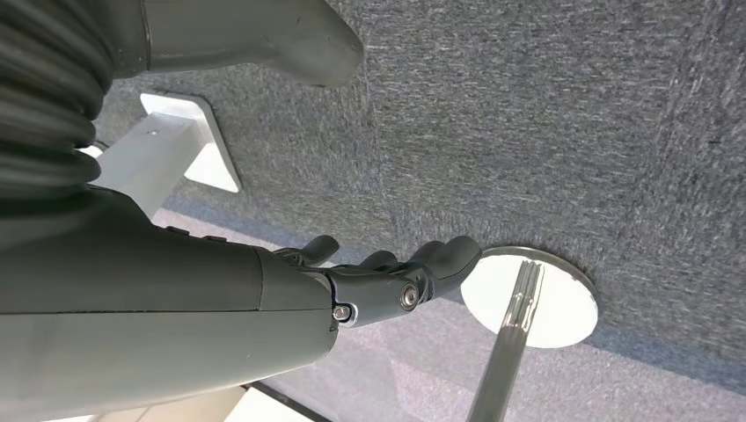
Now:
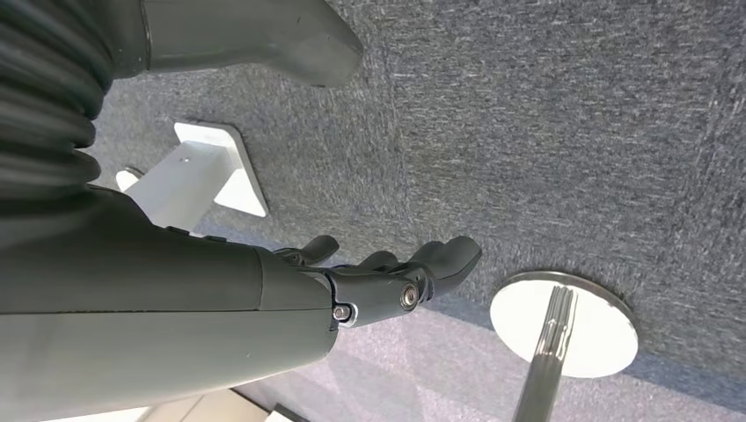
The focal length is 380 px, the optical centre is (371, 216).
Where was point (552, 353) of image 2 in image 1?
[518, 325]
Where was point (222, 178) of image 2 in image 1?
[192, 153]
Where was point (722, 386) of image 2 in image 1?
[672, 352]
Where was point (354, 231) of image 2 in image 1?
[328, 207]
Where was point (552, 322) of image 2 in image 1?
[519, 295]
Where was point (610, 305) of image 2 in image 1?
[573, 279]
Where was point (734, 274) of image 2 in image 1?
[686, 248]
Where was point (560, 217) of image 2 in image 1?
[529, 193]
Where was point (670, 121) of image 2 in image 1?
[634, 99]
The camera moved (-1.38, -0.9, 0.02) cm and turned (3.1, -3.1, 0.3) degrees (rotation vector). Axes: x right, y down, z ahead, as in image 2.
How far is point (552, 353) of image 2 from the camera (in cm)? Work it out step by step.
Match in image 1: (518, 325)
Lens distortion: small
Corrected for the turn = (518, 325) rotated by (-3.1, 3.1, -0.3) degrees = (546, 350)
Disparity in x = 546 - 552 = -6 px, too small to triangulate
Depth ~ 73.6 cm
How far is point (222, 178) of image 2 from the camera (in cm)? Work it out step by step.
Match in image 1: (192, 153)
Lens distortion: small
Corrected for the turn = (192, 153) rotated by (-3.1, 3.1, -0.3) degrees = (217, 176)
Disparity in x = 217 - 222 = -5 px, too small to triangulate
Depth ~ 103.9 cm
